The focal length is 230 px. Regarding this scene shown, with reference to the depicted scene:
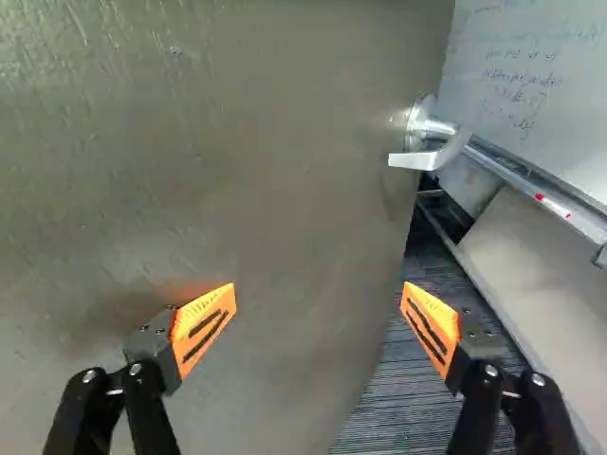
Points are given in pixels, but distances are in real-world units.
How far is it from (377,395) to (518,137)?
1136mm

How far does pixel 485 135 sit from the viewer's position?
99.3 centimetres

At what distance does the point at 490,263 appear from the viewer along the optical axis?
3.839 feet

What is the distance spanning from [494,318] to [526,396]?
1332 mm

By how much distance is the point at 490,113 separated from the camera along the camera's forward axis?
0.941 m

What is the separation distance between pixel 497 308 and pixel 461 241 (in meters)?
0.461

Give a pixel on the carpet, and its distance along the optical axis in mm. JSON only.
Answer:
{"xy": [397, 399], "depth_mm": 890}

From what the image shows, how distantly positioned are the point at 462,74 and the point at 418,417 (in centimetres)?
153.0

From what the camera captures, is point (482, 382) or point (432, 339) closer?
point (482, 382)

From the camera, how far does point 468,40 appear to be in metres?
1.008

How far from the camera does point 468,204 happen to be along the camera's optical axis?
1.558 m

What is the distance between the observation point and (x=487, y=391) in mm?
94

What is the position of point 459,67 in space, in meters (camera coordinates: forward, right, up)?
(1.095, 0.727, 0.839)

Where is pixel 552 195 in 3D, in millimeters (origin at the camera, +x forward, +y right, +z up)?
(697, 760, 132)

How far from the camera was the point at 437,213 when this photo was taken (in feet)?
5.794

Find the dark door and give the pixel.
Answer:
(238, 189)

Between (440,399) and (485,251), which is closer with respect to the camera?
(440,399)

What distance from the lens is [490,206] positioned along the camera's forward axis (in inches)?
47.05

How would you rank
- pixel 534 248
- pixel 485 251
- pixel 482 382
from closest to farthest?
pixel 482 382
pixel 534 248
pixel 485 251

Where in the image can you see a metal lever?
[428, 158]
